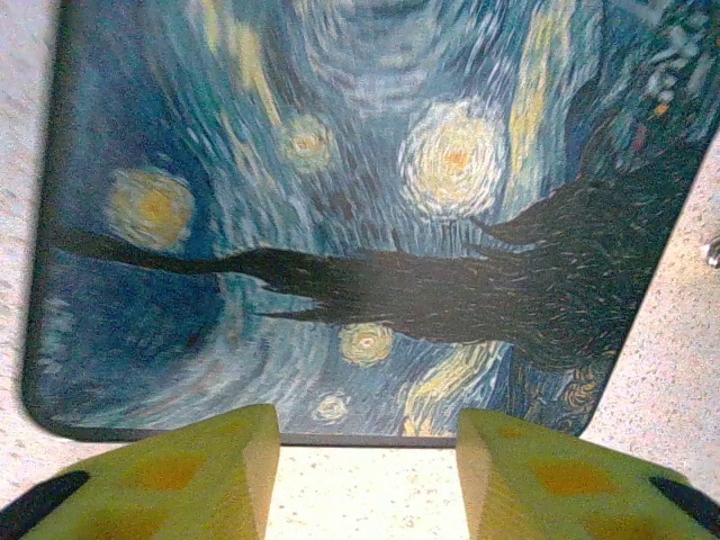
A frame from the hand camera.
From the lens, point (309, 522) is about 24.4 centimetres away.
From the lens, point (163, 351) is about 10.2 centimetres away.
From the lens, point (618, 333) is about 15.2 centimetres away.
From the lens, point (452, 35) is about 10.2 centimetres away.
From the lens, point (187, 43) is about 8.6 centimetres away.
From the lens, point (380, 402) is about 12.7 centimetres away.
